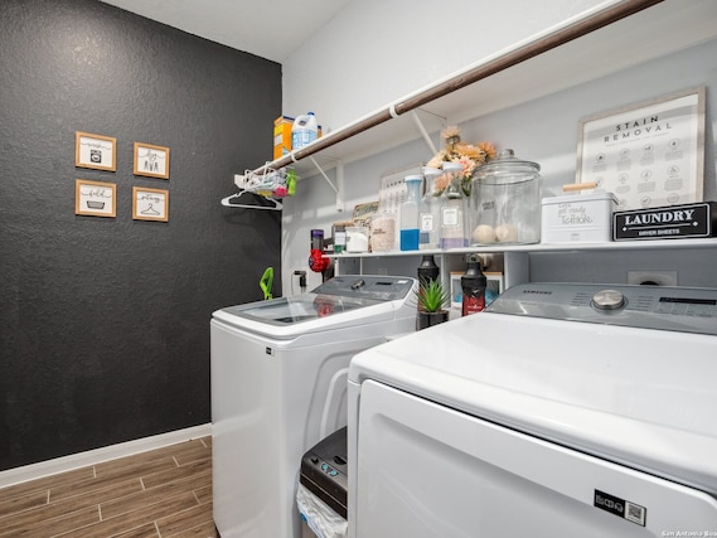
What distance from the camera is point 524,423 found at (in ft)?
1.60

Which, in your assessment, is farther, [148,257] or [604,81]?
[148,257]

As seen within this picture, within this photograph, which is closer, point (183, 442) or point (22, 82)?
point (22, 82)

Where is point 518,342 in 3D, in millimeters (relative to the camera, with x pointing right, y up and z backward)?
(376, -171, -823)

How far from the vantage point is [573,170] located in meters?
1.20

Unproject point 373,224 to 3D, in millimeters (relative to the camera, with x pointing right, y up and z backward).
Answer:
(74, 211, -1689)

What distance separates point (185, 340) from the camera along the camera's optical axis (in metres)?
2.50

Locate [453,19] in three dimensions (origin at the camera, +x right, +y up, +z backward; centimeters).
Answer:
(43, 114, -161)

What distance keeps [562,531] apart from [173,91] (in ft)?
9.75

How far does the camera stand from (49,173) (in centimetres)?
211

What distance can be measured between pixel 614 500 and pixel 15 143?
2.93 m

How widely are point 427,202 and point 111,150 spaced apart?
205cm

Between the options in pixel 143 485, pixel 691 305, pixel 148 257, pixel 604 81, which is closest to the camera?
pixel 691 305

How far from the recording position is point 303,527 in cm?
111

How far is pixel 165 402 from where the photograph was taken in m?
2.43

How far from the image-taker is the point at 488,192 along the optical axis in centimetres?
128

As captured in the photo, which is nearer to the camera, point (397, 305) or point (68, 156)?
point (397, 305)

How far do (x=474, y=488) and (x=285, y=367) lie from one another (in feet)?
2.12

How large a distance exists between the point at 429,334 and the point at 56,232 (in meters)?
2.34

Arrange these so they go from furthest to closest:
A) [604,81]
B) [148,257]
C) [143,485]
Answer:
[148,257]
[143,485]
[604,81]

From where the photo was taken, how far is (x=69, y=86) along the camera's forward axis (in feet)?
7.07

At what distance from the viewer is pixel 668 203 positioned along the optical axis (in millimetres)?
990

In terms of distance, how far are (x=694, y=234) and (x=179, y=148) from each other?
2.74 metres
